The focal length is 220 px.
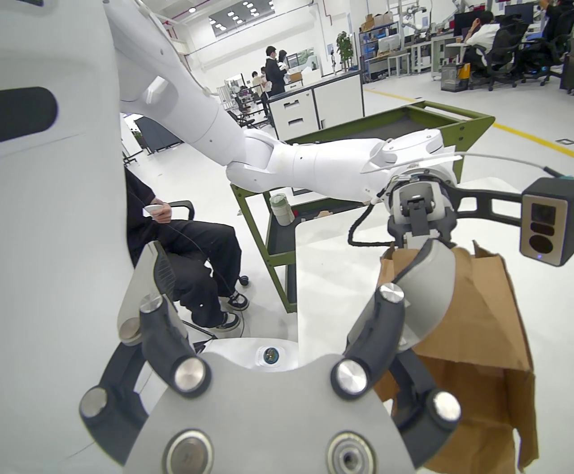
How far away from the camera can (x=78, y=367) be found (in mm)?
168

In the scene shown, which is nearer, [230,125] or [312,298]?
[230,125]

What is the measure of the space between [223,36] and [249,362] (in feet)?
22.843

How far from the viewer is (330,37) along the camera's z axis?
4.944 metres

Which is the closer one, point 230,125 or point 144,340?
point 144,340

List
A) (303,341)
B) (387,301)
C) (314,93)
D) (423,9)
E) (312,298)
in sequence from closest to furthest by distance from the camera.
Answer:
(387,301), (303,341), (312,298), (314,93), (423,9)

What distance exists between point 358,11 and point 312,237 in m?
6.505

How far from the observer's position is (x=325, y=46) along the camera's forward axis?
5.058 metres

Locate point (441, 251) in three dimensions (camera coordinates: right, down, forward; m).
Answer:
(0.068, 0.009, 0.083)

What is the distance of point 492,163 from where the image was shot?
1.753m

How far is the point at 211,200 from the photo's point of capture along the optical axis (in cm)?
264.2

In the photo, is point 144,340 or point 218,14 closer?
point 144,340

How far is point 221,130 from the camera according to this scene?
36.0 centimetres

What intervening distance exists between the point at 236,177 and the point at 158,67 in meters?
0.198

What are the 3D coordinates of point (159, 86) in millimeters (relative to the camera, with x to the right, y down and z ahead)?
(-163, -206, 298)

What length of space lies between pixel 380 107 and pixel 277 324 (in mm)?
3825

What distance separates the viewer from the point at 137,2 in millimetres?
233

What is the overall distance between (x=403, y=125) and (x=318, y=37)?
6124mm

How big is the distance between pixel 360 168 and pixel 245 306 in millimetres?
1104

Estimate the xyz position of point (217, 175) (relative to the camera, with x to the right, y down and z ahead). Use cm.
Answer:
(-88.3, -83.7, 331.1)

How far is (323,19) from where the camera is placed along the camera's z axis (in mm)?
4787

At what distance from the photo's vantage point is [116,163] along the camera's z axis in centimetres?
18.2

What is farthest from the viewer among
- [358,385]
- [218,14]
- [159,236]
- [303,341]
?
[218,14]
